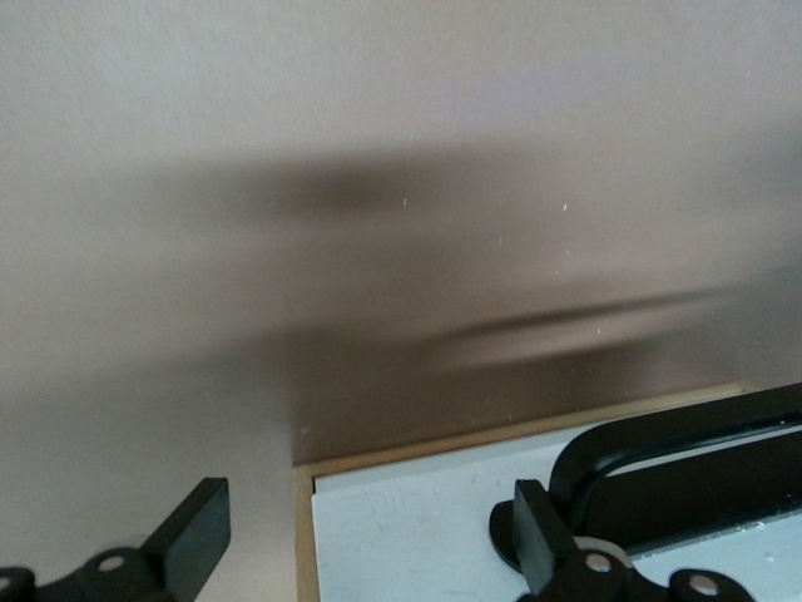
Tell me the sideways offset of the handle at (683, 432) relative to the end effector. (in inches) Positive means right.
+4.7

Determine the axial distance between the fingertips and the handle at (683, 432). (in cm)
2.8

